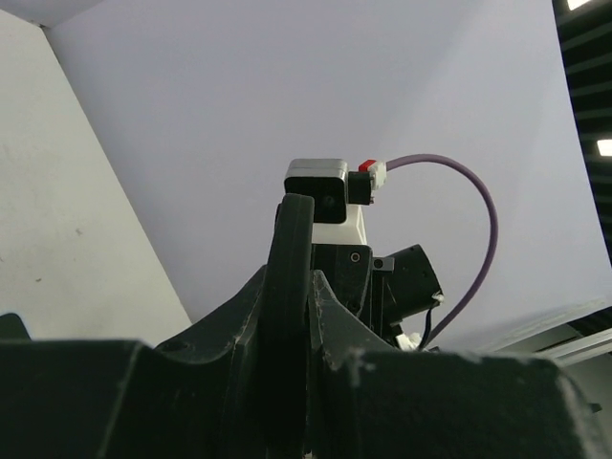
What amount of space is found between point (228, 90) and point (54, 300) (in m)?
0.492

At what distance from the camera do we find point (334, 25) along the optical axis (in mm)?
734

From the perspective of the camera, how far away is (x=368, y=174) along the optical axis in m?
0.257

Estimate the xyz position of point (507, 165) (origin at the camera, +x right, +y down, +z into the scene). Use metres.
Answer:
(0.438, -0.146, 0.805)

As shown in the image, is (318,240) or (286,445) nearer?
(286,445)

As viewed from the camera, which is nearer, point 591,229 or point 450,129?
point 450,129

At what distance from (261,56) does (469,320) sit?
2.432ft

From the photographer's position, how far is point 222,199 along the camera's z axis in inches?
31.20

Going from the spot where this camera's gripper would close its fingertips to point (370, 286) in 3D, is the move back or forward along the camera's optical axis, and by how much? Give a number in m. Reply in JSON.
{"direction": "forward", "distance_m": 0.087}

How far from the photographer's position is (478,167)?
802 millimetres

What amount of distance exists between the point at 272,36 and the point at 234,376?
788 millimetres

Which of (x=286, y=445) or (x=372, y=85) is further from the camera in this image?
(x=372, y=85)

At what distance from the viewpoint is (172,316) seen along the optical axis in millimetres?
737

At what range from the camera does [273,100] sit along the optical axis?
0.758m

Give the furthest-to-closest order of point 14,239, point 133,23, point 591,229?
point 591,229 > point 133,23 > point 14,239

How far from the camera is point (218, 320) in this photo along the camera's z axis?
0.091 m

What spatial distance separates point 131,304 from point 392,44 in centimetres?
69.1

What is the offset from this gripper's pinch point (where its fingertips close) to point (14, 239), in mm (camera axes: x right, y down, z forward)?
(-353, -10, 310)

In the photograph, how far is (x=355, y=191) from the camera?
26.1 cm

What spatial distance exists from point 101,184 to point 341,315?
70.8 cm

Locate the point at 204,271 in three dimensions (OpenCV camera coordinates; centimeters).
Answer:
(-21.8, 8.1, 82.1)

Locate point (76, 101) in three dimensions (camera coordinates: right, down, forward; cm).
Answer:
(-43.4, -25.1, 70.7)

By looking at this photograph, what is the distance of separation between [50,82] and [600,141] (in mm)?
2923

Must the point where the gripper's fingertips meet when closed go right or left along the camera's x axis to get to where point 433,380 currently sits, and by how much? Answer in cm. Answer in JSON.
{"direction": "right", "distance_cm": 1.6}

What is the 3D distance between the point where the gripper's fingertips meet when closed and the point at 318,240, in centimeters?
11.7

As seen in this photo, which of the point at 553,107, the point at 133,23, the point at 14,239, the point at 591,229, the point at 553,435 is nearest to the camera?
the point at 553,435

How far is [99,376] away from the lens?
33 millimetres
